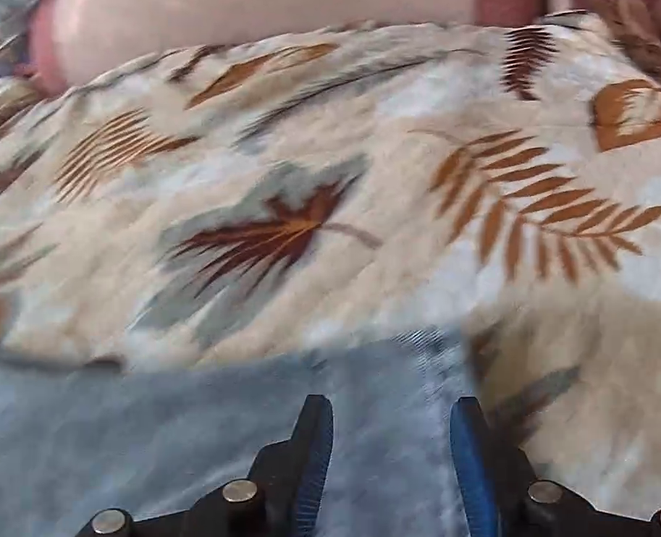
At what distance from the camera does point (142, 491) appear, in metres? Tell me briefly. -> Looking through the camera, point (142, 491) is about 0.160 metres away.
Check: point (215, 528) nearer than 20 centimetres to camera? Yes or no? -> Yes.
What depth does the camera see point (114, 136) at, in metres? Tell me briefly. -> The estimated depth of point (114, 136) from the camera is 0.406 metres.
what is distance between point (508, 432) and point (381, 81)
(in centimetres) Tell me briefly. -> Measured in 3D, the distance from point (508, 432) to point (381, 81) is 33.0 centimetres.
